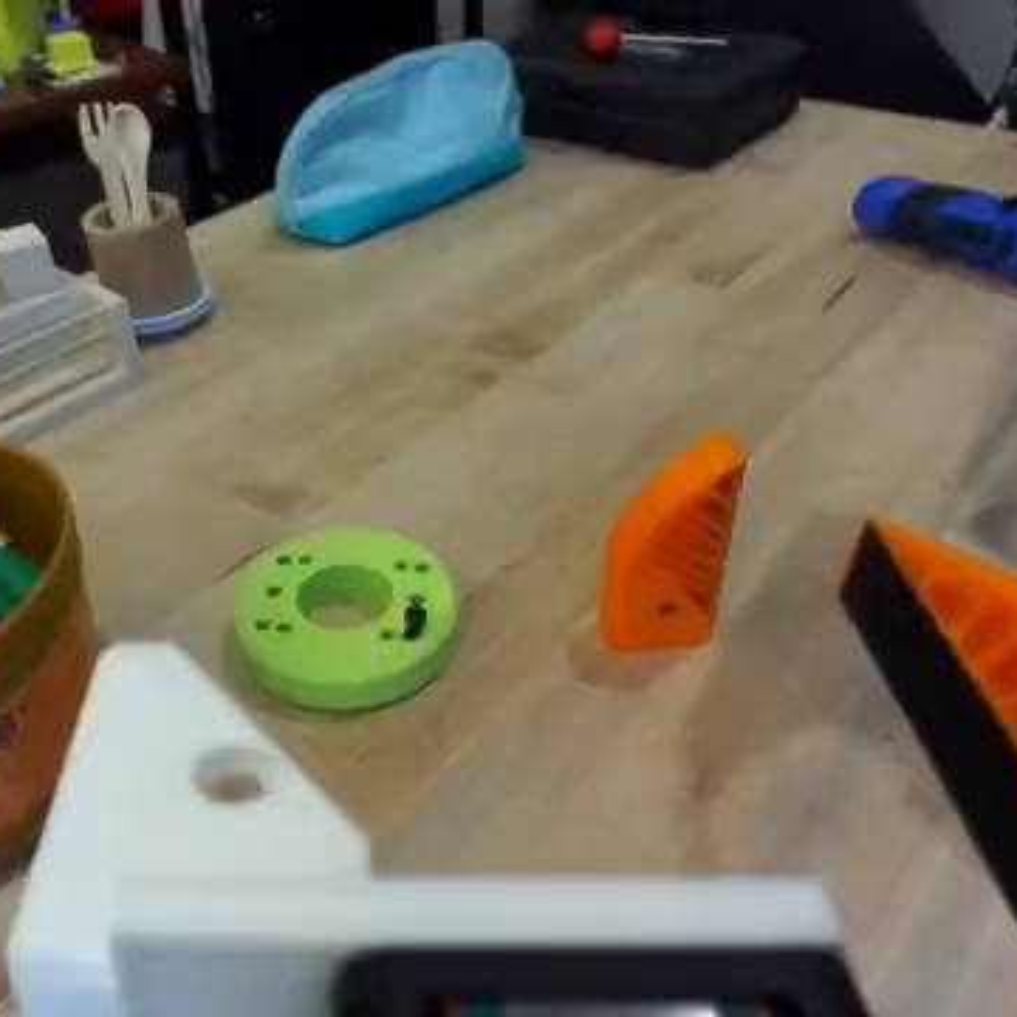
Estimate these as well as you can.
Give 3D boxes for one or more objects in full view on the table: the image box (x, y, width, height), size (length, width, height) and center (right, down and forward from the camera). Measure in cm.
- green round disc: [232, 531, 226, 181]; [8.4, 8.2, 2.2]; [-6.4, 4.5, 39.7] cm

